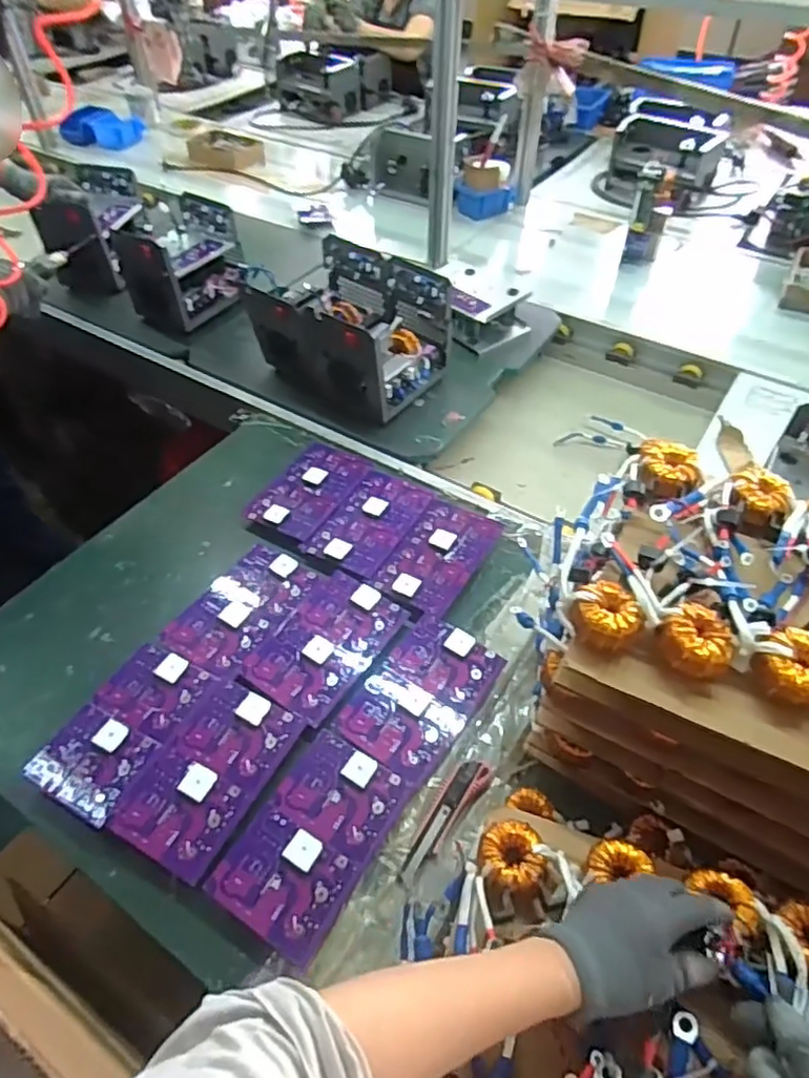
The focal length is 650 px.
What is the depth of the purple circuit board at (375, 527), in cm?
98.8
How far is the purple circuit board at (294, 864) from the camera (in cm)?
67.8
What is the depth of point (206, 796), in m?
0.72
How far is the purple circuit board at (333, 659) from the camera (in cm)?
83.9
